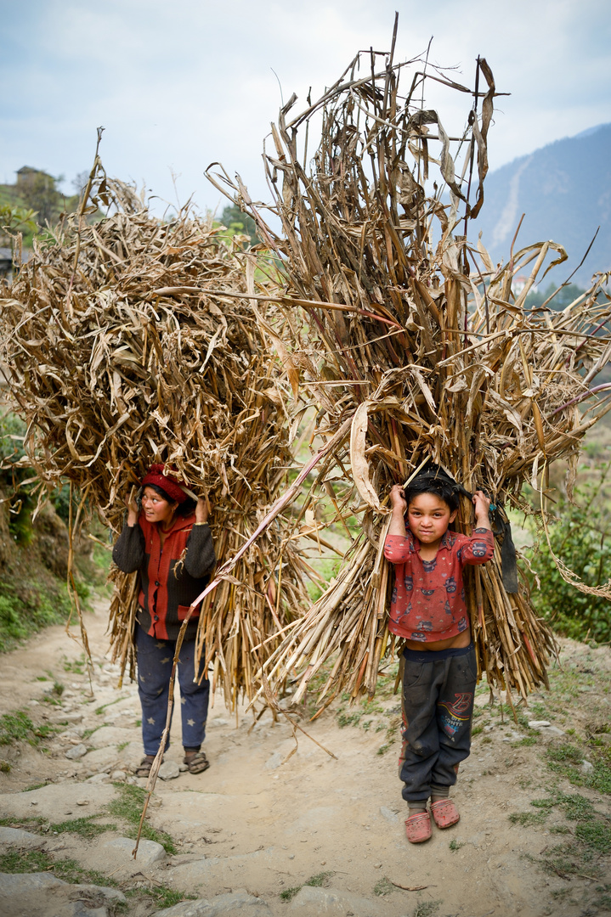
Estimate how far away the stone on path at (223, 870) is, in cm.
204.7
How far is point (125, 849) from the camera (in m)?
2.068
